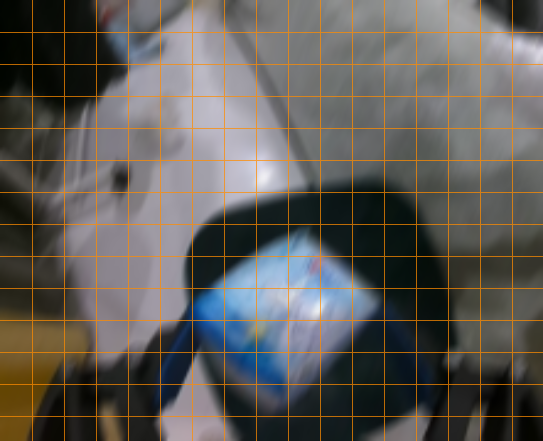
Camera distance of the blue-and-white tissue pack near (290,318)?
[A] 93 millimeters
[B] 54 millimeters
A

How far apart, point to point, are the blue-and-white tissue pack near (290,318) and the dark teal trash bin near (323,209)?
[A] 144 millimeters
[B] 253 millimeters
A

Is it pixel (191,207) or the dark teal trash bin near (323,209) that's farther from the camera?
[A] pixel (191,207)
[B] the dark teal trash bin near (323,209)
A

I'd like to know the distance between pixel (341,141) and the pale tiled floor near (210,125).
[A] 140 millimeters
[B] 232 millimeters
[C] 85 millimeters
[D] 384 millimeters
D

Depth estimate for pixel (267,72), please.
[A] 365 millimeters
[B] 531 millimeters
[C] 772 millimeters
B

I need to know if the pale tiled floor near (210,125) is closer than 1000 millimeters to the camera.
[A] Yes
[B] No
A

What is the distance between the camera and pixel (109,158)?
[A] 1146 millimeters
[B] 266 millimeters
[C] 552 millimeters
C

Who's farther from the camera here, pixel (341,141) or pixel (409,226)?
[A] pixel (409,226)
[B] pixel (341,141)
B

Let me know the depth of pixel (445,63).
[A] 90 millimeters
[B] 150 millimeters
B

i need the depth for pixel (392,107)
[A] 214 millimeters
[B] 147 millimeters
A

